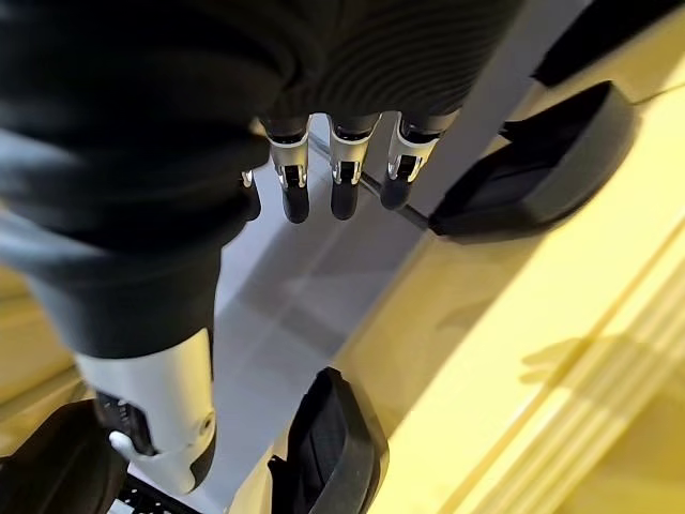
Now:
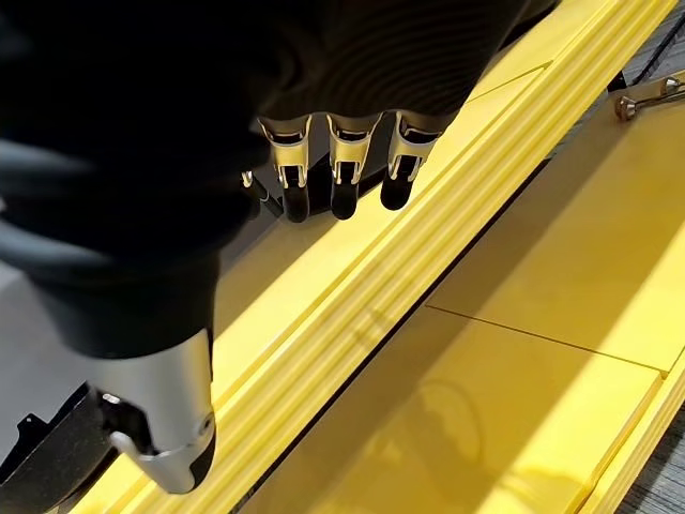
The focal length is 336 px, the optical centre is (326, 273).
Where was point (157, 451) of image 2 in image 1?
on the gripper
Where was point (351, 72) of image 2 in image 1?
on the gripper
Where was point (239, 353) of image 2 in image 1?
[493, 393]
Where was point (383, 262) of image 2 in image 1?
[672, 285]
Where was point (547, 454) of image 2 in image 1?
out of view
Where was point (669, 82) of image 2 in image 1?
out of view
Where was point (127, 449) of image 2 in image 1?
on the gripper
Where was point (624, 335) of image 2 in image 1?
out of view
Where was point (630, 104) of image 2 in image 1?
out of view
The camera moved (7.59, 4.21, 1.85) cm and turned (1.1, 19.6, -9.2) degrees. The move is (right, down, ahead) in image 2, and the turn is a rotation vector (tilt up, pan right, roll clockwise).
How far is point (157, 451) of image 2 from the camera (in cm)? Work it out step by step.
Same point in image 1: it moves with the camera, so can't triangulate
Depth by eye ≈ 7.8 cm
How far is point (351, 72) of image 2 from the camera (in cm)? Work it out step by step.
Same point in image 1: it moves with the camera, so can't triangulate
Depth by eye ≈ 7.2 cm
